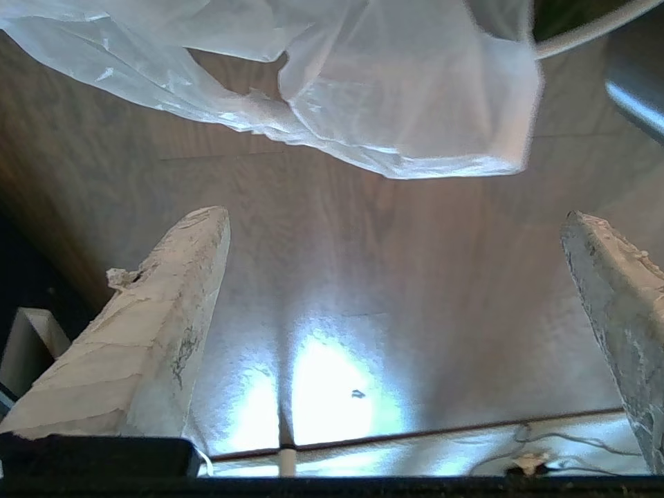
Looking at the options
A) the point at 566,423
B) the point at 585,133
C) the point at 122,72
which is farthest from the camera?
the point at 566,423

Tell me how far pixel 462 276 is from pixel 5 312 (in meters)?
0.54

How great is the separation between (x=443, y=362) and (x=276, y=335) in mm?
317

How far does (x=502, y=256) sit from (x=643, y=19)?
332mm

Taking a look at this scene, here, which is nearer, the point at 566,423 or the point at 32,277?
the point at 32,277

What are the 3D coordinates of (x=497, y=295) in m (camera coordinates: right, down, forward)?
(0.263, 0.074, 0.692)

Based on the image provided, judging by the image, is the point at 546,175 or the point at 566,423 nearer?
the point at 546,175

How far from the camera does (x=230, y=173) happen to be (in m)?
0.51

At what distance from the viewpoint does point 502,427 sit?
1031 mm

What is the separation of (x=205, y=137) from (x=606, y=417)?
109.5 cm

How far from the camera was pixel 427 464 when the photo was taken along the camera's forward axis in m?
1.14

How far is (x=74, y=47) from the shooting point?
1.278ft

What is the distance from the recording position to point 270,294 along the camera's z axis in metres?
0.66

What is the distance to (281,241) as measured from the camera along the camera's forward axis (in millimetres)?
585

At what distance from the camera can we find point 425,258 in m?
0.62

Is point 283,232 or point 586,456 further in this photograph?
point 586,456

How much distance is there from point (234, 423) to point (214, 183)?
58.6cm

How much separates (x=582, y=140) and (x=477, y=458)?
0.93m

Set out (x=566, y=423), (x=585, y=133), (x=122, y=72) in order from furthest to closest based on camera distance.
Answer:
(x=566, y=423)
(x=585, y=133)
(x=122, y=72)

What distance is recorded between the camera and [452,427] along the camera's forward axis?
1015 millimetres

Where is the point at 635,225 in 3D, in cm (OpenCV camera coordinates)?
(43.5, -3.3, 60.8)

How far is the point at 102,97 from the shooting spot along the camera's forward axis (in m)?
0.45

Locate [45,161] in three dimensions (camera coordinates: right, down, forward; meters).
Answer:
(-0.302, -0.092, 0.492)
